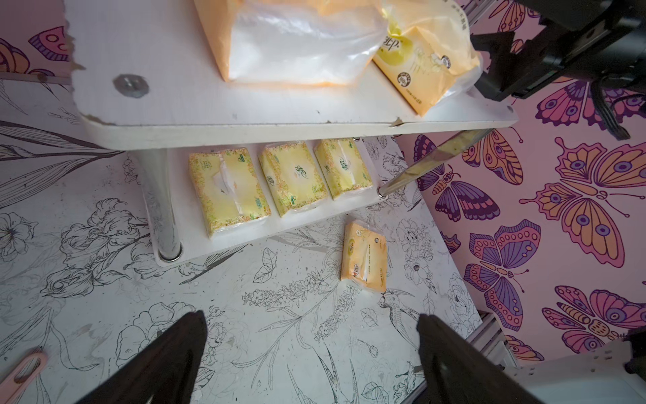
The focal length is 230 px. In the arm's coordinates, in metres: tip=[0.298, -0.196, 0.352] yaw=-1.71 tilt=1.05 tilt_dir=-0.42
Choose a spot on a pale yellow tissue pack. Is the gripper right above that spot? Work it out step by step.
Pale yellow tissue pack: at (223, 173)
Where the gripper would land: (218, 333)
Offset right in the picture ≈ -0.045 m (measured parallel to the ground, though from here the point appears right of the landing spot)
Offset up in the picture ≈ 0.202 m
Picture right, in the arm's axes = (cos(yaw), sin(yaw)) = (cos(-1.71), sin(-1.71)) = (-0.139, -0.990)
Picture up, in the arm's axes = (-sin(yaw), cos(yaw)) = (0.990, -0.139)
Move = offset right * picture right + offset up * picture up = -0.045 * (-0.139, -0.990) + 0.202 * (0.990, -0.139) = (0.206, 0.016) m
Target = tip + move = (0.298, -0.196) + (0.206, 0.016) = (0.504, -0.180) m
Distance to move = sqrt(0.206^2 + 0.016^2) = 0.207 m
Lined up (within 0.02 m)? 0.207 >= 0.02, so no
